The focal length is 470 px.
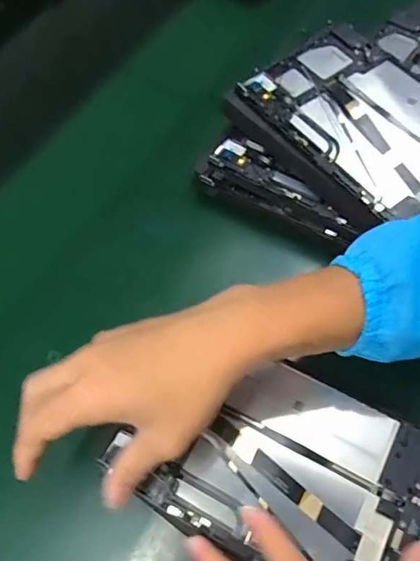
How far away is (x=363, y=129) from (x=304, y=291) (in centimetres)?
21.8

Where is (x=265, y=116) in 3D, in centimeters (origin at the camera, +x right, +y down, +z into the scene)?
(5.3, -15.7, 45.8)

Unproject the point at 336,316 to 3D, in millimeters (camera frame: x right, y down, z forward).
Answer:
(80, 23, 294)

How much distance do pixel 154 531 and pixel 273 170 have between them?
339 millimetres

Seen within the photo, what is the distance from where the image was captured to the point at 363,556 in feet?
1.08

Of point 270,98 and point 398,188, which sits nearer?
point 398,188

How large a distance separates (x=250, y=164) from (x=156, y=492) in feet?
1.02

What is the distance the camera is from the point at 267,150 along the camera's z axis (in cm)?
46.7

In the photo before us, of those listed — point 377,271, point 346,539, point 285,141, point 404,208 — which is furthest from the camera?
point 285,141

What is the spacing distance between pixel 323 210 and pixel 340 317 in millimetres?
174

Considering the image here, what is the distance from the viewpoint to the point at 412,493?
34.3 cm

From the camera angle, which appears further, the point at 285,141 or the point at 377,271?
the point at 285,141

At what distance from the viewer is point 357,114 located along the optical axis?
1.485 feet

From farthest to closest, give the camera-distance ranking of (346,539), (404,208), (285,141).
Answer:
(285,141) → (404,208) → (346,539)

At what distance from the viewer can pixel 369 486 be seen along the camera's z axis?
13.70 inches

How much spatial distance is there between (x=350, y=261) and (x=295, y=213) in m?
0.14

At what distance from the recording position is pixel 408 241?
1.022ft

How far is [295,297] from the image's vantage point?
11.76 inches

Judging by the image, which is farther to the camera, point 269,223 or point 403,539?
point 269,223

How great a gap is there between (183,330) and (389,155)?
0.916 feet

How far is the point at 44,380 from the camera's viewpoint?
30.1cm

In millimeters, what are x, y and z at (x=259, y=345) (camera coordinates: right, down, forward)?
(30, 40, 280)

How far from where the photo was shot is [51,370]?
30.3 cm
